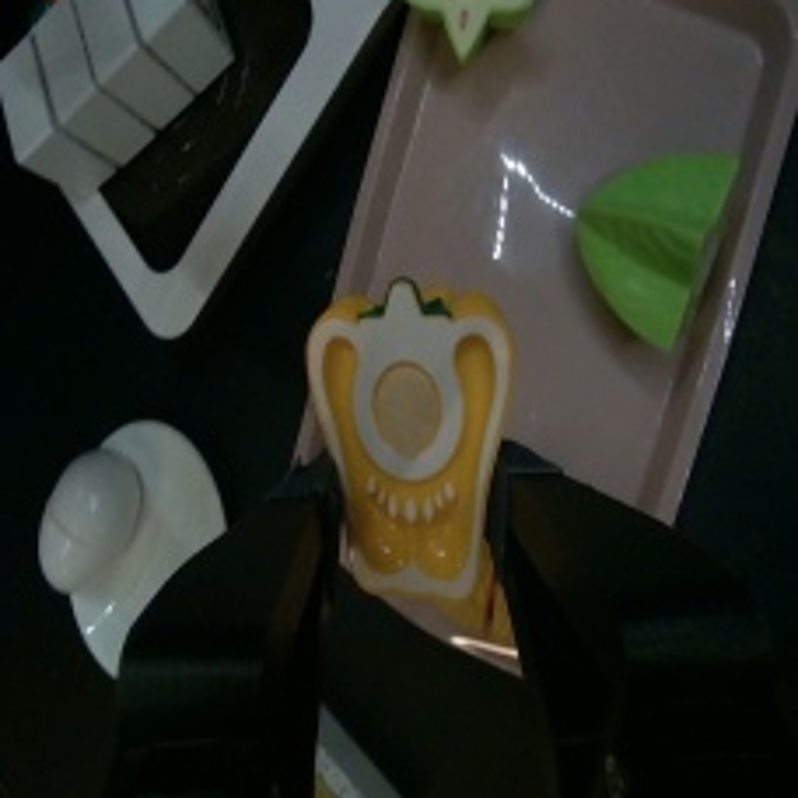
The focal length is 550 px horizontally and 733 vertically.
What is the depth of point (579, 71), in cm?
22.7
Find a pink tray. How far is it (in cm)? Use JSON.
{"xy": [481, 173], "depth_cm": 23.9}
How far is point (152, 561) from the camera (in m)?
0.29
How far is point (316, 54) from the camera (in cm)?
24.6
